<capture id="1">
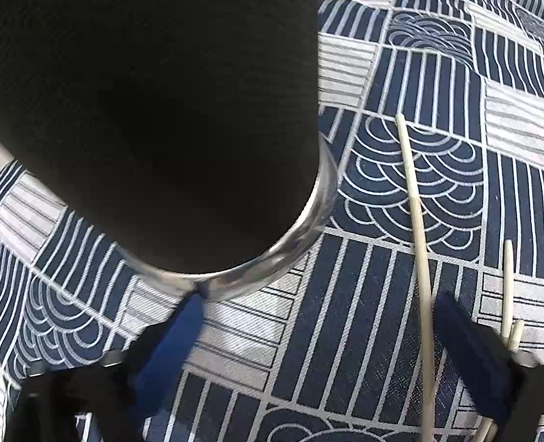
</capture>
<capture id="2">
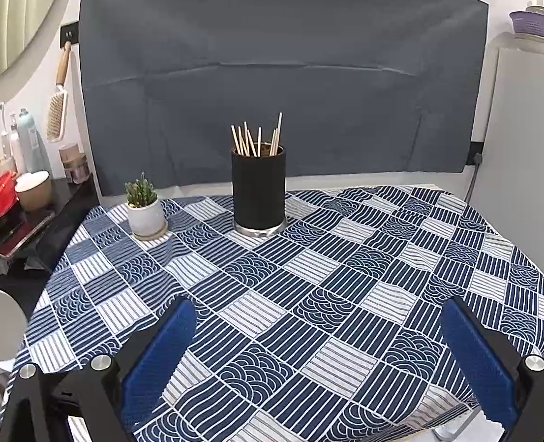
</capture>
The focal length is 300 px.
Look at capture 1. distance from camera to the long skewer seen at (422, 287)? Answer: ~11.0 cm
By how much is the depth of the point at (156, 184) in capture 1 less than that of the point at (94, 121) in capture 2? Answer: 60.2 cm
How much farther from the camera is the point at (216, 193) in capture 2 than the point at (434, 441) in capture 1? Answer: 74.2 cm
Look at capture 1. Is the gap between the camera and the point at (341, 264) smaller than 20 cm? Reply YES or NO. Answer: YES
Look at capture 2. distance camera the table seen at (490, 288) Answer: ~43.8 cm
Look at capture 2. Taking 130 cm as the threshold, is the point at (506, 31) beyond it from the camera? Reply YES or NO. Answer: NO
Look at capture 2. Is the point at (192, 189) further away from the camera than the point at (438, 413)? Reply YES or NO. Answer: YES
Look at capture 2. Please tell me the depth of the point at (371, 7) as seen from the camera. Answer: ~60.7 cm
